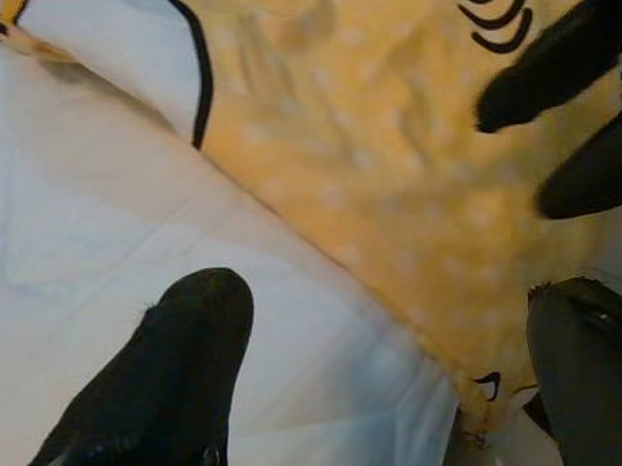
What's the range from the camera to the surface at (171, 407) (m)?

It's 0.065 m away.

Give me the difference in range between the surface at (461, 362) and the surface at (158, 342), the first being farther. Use m.

Depth difference is 0.215 m.

What is the depth value of the surface at (330, 265) (m)?

About 0.273 m from the camera.

How much further from the camera does the surface at (412, 353) appear to be than the surface at (494, 84) (m)?

That's about 0.059 m.

From the surface at (34, 220), how far is the surface at (158, 342) (m)?

Best guess: 0.252 m.

Can you tell how far the surface at (34, 220) is from the camera (m)?

I'd estimate 0.295 m.

